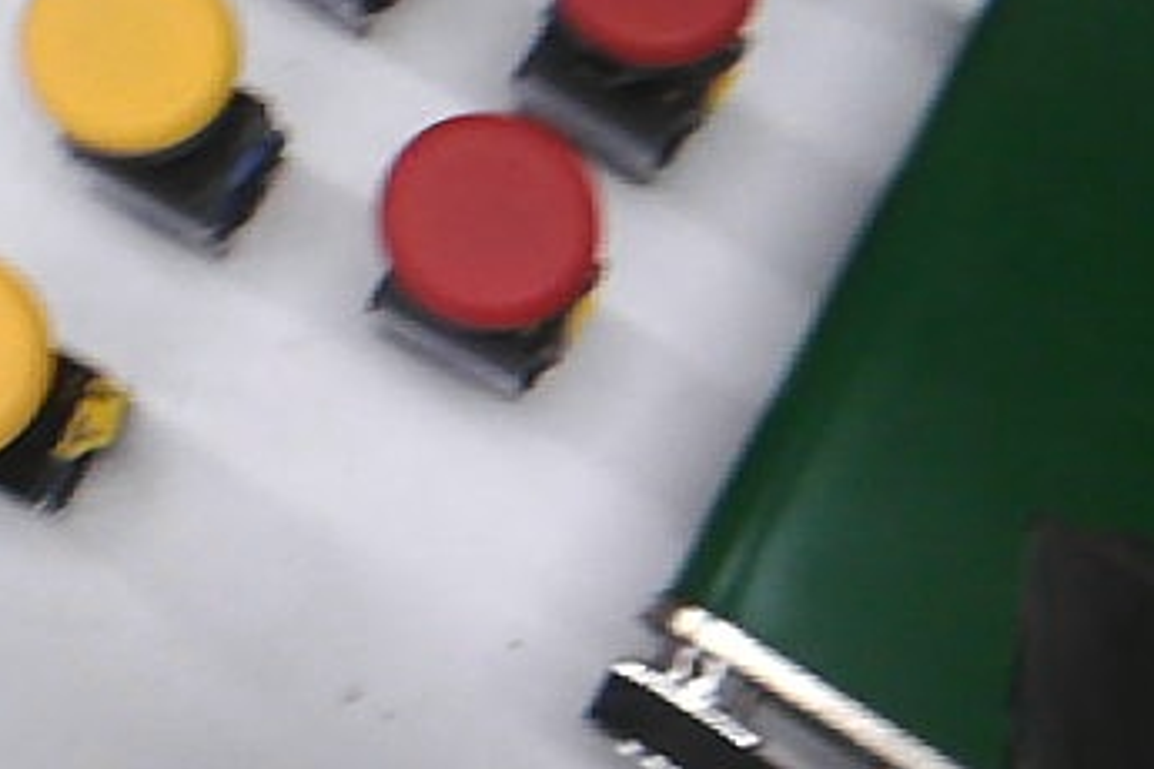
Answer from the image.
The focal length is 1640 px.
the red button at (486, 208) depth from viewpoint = 27.3 centimetres
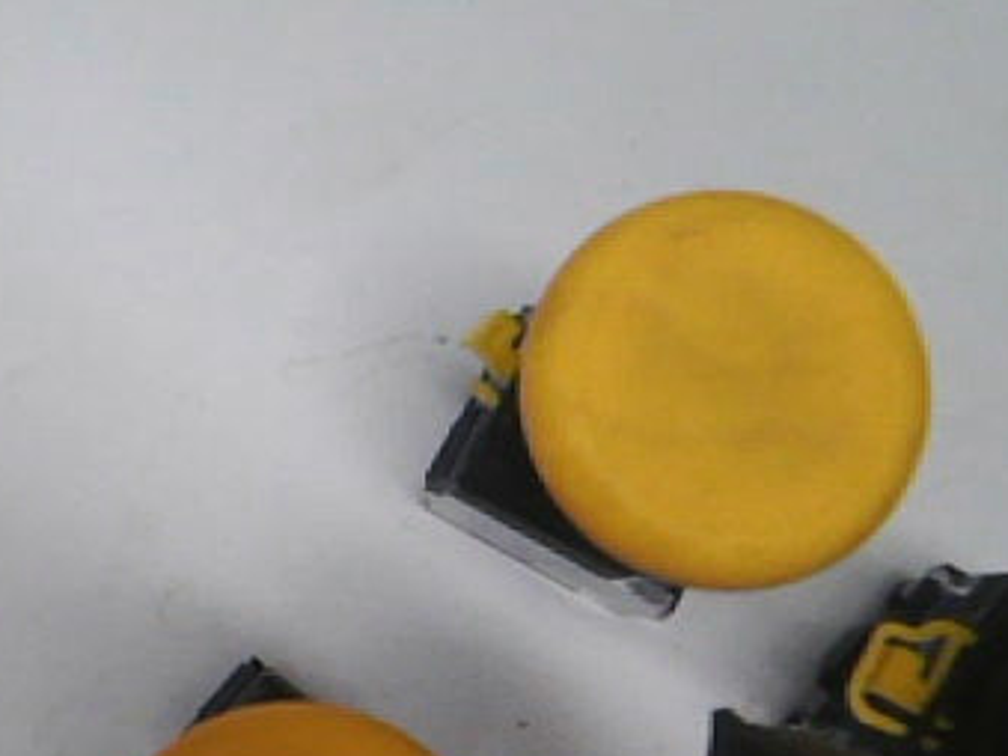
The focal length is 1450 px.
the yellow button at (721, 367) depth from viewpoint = 13.8 centimetres
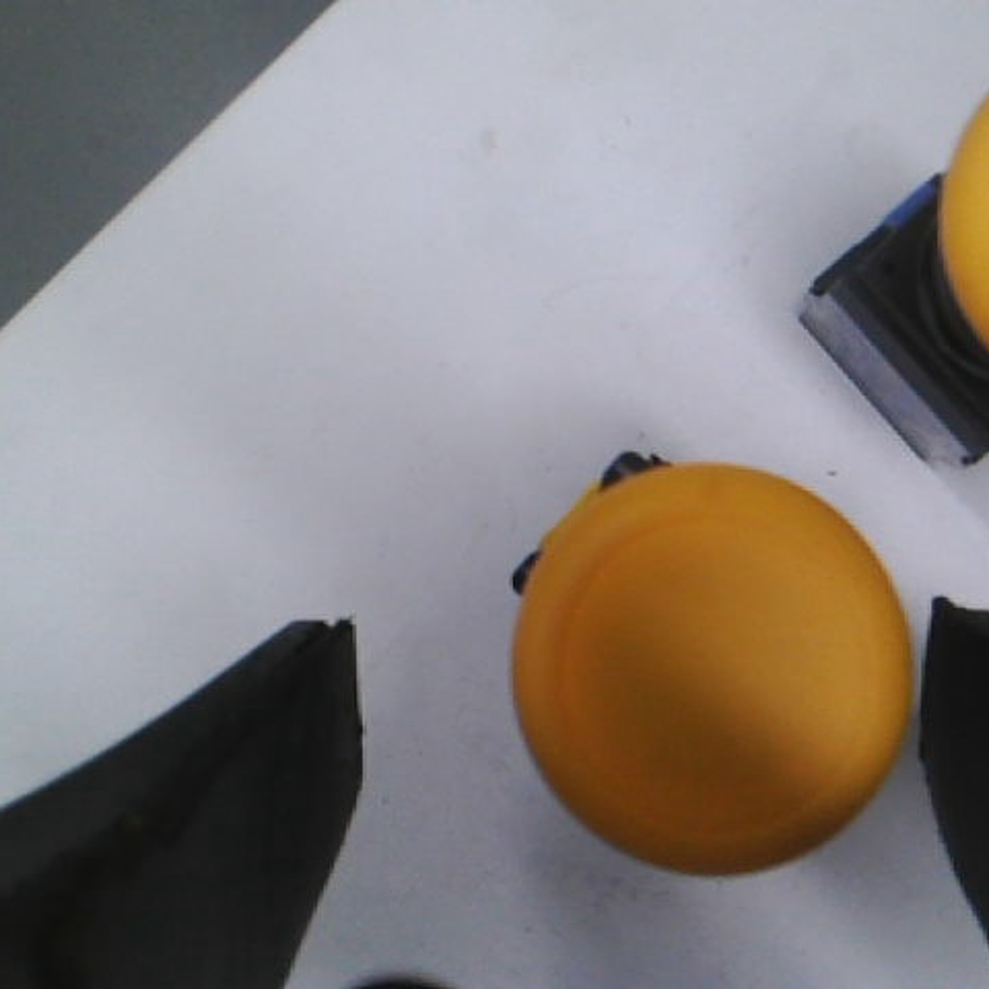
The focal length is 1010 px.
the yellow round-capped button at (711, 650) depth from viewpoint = 9.4 centimetres
